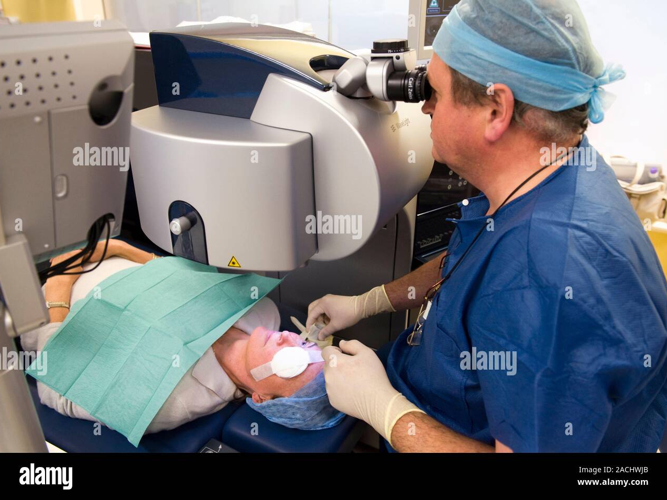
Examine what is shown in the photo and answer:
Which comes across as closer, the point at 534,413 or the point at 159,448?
the point at 534,413

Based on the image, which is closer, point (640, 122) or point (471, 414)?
point (471, 414)

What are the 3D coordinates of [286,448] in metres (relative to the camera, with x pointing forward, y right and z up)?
(0.97, -0.10, -0.41)

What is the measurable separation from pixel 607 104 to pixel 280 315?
94 centimetres

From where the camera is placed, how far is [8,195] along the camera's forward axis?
1.68 ft

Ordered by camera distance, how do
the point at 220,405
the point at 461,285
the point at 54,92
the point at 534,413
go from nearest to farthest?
the point at 54,92, the point at 534,413, the point at 461,285, the point at 220,405

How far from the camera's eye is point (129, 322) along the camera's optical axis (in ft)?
3.60

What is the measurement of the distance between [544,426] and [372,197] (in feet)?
1.46

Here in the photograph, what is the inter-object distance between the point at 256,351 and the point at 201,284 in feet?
0.78

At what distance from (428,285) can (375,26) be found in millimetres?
1861

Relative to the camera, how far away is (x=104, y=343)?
110cm

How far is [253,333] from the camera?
3.78 feet

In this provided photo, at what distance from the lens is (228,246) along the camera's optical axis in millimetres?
836

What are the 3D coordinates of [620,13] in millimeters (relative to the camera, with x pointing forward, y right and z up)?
(2739, 1658, 1370)

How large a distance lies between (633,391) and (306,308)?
94 centimetres

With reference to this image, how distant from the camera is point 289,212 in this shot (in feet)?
2.67

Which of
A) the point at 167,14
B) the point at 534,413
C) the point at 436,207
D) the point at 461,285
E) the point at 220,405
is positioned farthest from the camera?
the point at 167,14

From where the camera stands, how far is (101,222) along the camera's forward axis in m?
0.64

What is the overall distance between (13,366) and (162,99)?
0.61 meters

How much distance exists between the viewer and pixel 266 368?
108 centimetres

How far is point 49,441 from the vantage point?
1034 millimetres

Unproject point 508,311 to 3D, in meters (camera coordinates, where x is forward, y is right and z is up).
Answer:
(0.72, 0.27, -0.09)

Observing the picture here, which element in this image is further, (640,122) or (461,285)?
(640,122)
